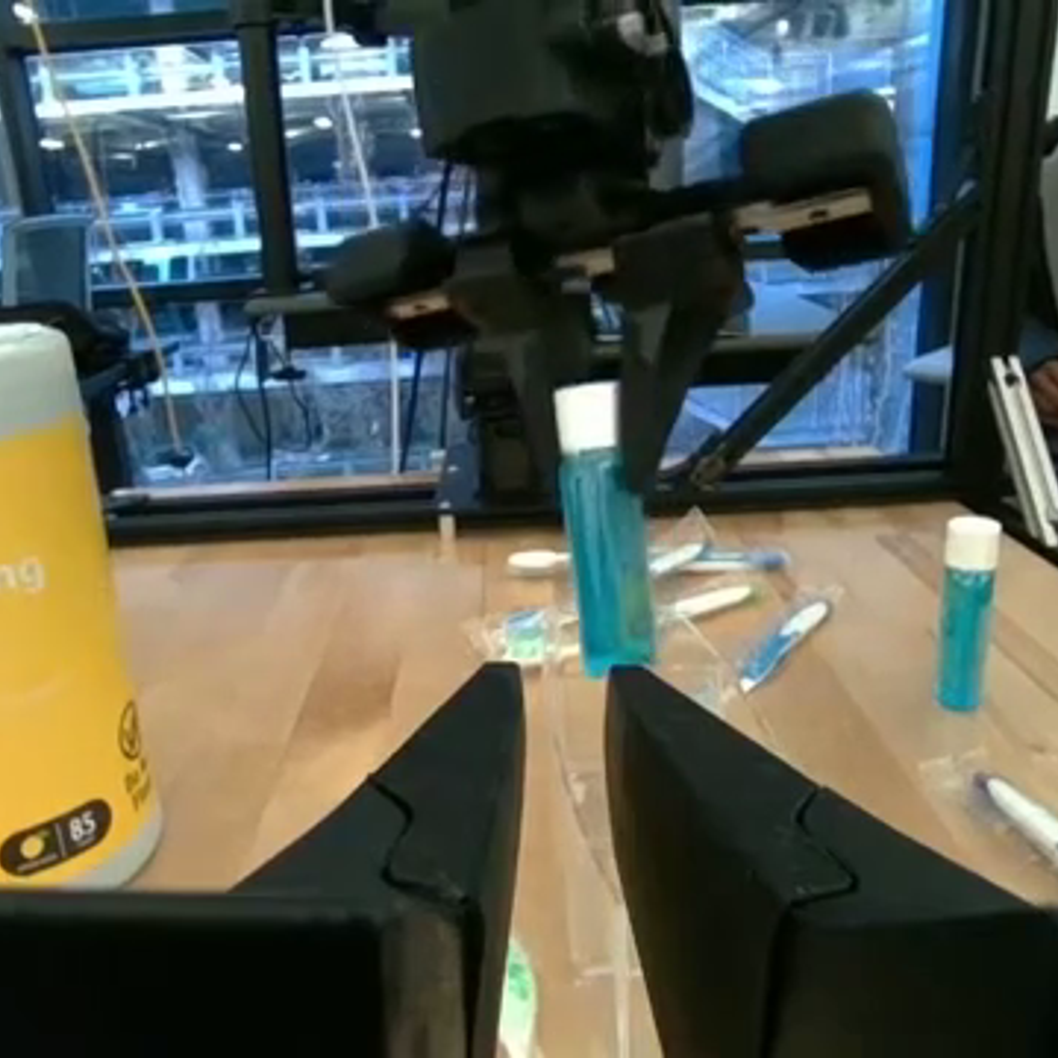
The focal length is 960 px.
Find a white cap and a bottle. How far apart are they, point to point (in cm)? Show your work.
White cap: pixel (583, 401), depth ~ 29.5 cm
Bottle: pixel (609, 539), depth ~ 29.7 cm
Gap across the image ~ 4.4 cm
Depth gap = 29.7 - 29.5 = 0.2 cm
Straight-line distance = sqrt(gap across the image**2 + depth gap**2) = sqrt(4.4**2 + 0.2**2) = 4.4 cm
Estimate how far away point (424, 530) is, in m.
0.773
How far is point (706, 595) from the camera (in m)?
0.603
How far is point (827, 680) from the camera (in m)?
0.497
